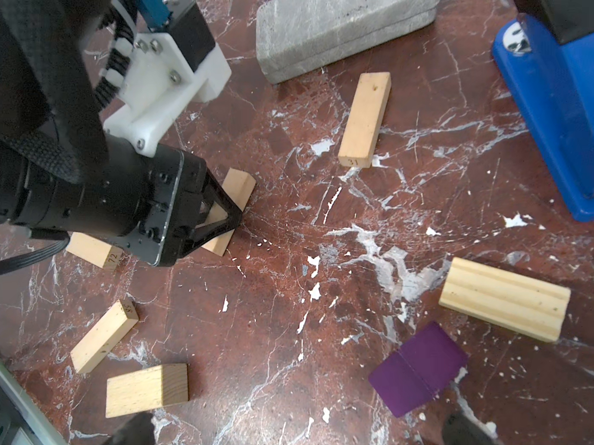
What is the true length of the pale wood block @ (362, 130), not its size in pixels? Report lengths in cm. Answer in JSON. -> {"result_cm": 7.8}
Measure the width of the pale wood block @ (362, 130) from the image. Report lengths in cm. Answer in JSON. -> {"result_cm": 2.7}
What is the true 3D distance from the blue stapler @ (557, 52) to the pale wood block @ (362, 130)? Report lengths in cm. Answer in JSON. -> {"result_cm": 11.9}
Which one is less deep in the scene, the blue stapler @ (557, 52) or the pale wood block @ (362, 130)? Answer in JSON. -> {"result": "blue stapler"}
What's the camera's distance to the grooved pale block @ (86, 246)? Report lengths in cm. Answer in JSON. -> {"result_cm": 32.9}
